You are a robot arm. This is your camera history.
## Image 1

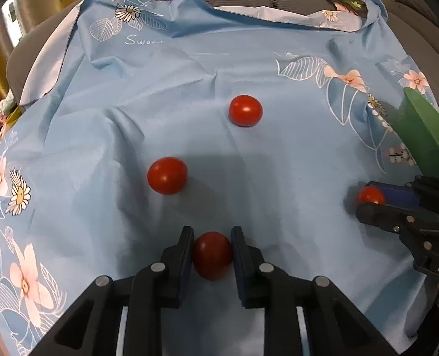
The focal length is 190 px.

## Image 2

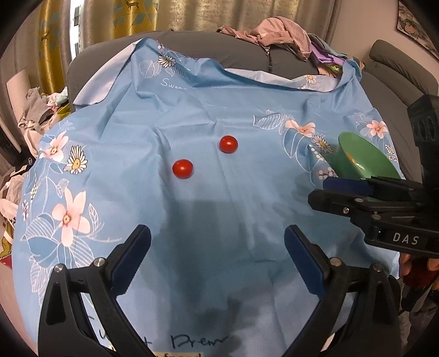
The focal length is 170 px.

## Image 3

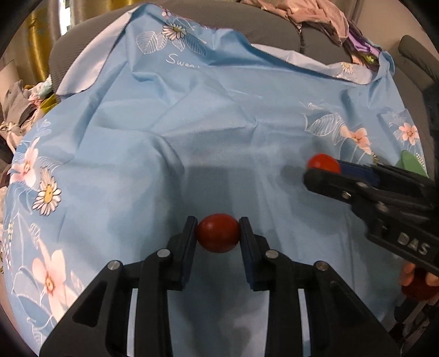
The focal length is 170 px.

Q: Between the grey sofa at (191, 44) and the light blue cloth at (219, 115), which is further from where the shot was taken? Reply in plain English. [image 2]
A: the grey sofa
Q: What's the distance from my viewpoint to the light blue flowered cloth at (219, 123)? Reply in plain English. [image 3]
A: That's 17.8 cm.
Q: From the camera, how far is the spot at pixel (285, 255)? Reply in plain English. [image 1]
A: Looks like 11.6 cm.
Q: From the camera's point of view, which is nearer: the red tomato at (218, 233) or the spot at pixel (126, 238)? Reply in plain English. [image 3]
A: Going with the red tomato at (218, 233).
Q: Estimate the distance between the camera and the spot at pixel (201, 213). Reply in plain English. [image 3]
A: Roughly 15.3 cm.
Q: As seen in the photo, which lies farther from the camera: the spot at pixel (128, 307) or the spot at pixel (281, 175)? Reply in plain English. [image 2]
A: It would be the spot at pixel (281, 175).
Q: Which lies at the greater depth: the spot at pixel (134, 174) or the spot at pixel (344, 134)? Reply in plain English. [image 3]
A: The more distant is the spot at pixel (344, 134).
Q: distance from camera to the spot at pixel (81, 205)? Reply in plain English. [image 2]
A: The camera is 17.9 cm from the spot at pixel (81, 205).
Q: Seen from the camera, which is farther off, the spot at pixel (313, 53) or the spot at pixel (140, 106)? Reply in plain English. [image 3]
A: The spot at pixel (313, 53) is deeper.
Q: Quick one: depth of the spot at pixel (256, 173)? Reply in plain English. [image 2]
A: It's roughly 27.1 cm from the lens.
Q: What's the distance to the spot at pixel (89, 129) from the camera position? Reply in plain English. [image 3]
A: Somewhere near 16.6 cm.
